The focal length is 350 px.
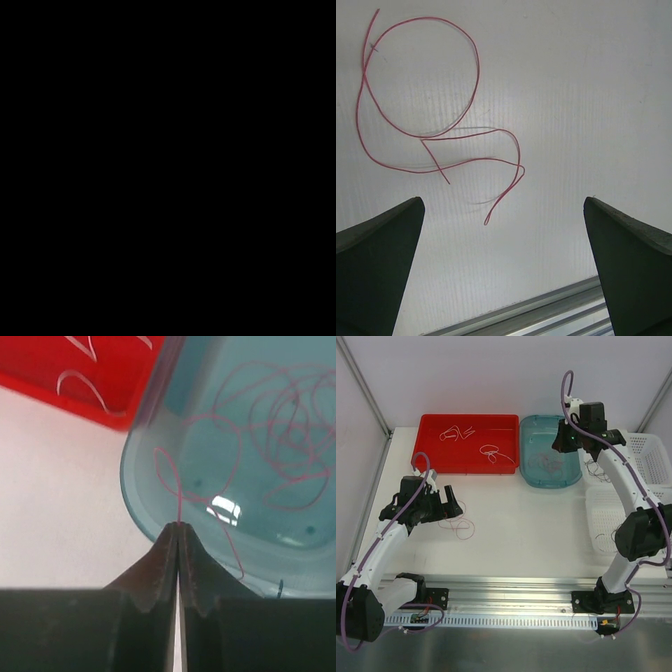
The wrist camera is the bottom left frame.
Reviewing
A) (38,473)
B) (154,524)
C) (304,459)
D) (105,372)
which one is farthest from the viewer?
(38,473)

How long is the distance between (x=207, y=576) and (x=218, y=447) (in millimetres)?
309

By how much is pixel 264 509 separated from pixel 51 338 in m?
0.33

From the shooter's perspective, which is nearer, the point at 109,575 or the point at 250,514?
the point at 250,514

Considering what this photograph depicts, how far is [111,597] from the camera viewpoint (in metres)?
0.03

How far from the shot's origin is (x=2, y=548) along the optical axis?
1.492 feet

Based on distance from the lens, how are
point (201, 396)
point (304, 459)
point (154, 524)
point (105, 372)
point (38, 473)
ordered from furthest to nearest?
point (38, 473)
point (105, 372)
point (201, 396)
point (304, 459)
point (154, 524)

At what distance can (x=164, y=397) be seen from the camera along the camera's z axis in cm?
33.3

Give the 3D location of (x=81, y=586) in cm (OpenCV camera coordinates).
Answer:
(-10.4, 9.9, 42.6)

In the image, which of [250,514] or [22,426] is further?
[22,426]

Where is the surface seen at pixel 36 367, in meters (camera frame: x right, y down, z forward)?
(-0.165, -0.171, 0.438)

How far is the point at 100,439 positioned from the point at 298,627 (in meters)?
0.41

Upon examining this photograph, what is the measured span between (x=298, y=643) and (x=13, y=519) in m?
0.47

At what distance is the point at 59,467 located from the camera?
0.43 m

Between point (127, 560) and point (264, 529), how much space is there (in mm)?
161

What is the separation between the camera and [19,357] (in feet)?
1.46

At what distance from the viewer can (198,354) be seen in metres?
0.36

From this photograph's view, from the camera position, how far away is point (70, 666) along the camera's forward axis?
30 mm

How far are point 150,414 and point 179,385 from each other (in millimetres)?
53

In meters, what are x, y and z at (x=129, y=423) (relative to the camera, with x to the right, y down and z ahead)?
(-0.035, -0.075, 0.322)

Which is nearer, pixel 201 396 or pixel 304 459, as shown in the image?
pixel 304 459

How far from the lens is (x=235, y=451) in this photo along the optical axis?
14.95 inches

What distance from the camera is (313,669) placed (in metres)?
0.03
